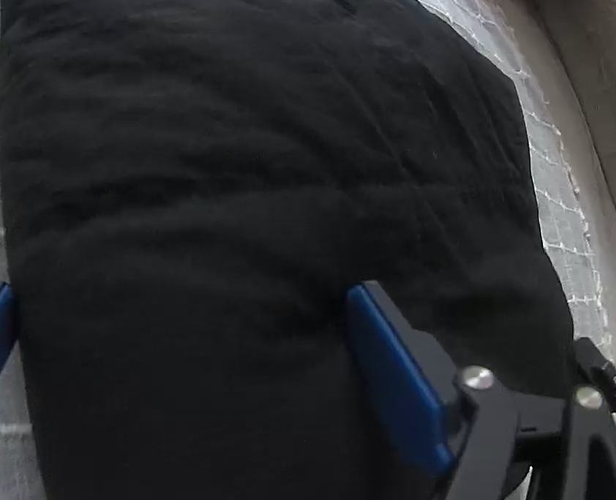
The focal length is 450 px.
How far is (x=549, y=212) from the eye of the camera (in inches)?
17.68

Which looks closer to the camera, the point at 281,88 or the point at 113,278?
the point at 113,278

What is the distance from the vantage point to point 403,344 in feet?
0.328

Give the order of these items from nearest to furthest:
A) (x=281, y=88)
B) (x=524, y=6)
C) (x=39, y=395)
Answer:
(x=39, y=395) < (x=281, y=88) < (x=524, y=6)

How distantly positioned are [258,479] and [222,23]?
5.20 inches

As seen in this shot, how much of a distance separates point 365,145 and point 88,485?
0.130 meters

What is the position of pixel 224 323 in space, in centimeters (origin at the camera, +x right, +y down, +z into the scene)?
(-1.9, 1.8, 10.8)

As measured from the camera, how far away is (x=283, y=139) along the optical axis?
0.130 metres

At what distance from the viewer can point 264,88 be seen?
0.426 feet

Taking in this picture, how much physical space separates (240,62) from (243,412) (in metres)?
0.099

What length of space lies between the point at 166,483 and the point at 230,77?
11.1 cm

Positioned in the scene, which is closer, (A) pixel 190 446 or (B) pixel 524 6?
(A) pixel 190 446

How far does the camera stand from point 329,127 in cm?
14.2

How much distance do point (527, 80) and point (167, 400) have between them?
648 mm

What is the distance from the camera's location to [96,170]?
4.00 inches

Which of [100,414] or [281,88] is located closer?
[100,414]

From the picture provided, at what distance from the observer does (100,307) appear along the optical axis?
0.096 m

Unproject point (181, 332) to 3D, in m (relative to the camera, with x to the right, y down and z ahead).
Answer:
(-0.028, 0.020, 0.102)

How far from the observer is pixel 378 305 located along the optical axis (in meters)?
0.116

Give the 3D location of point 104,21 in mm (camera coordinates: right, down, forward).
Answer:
(-58, -67, 111)

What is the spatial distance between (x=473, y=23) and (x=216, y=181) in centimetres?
49.2

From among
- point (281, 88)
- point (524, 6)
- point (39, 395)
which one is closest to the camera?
point (39, 395)

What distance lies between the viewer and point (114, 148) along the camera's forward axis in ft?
0.342
